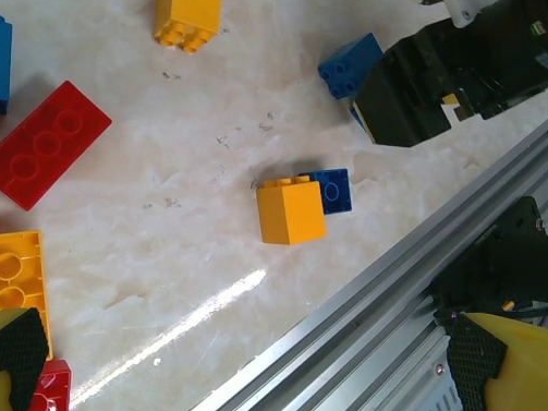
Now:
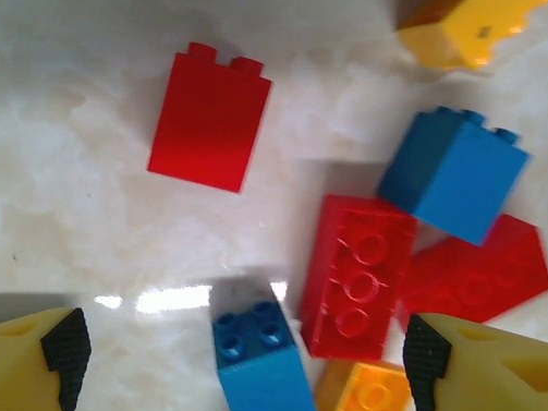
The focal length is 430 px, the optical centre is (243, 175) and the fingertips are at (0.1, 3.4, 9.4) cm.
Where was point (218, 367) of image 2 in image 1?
out of view
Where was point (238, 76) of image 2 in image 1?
out of view
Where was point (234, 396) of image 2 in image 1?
out of view
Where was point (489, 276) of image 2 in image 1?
[53, 130]
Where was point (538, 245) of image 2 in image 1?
[80, 93]
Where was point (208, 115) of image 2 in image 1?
out of view
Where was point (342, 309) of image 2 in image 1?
out of view
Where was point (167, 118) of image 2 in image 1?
out of view
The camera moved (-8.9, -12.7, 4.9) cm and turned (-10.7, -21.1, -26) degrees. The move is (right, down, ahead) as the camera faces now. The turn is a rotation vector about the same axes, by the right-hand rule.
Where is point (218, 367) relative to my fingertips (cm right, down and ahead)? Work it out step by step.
Match in image 1: out of view, so can't triangulate
Depth ~ 15.9 cm
Right of the camera = (x - centre x) * depth / focal length = (218 - 243) * 15.9 / 430 = -0.9 cm
Down from the camera = (y - centre y) * depth / focal length = (367 - 175) * 15.9 / 430 = 7.1 cm
Offset = (right, down, depth) - fingertips = (-0.9, 7.1, 15.9) - (0.1, 3.4, 9.4) = (-1.0, 3.7, 6.5) cm
Between the fingers? no
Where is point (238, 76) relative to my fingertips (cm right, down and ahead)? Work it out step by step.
Match in image 1: out of view, so can't triangulate
Depth ~ 13.2 cm
Right of the camera = (x - centre x) * depth / focal length = (238 - 243) * 13.2 / 430 = -0.2 cm
Down from the camera = (y - centre y) * depth / focal length = (76 - 175) * 13.2 / 430 = -3.0 cm
Offset = (right, down, depth) - fingertips = (-0.2, -3.0, 13.2) - (0.1, 3.4, 9.4) = (-0.3, -6.4, 3.8) cm
Between the fingers? no
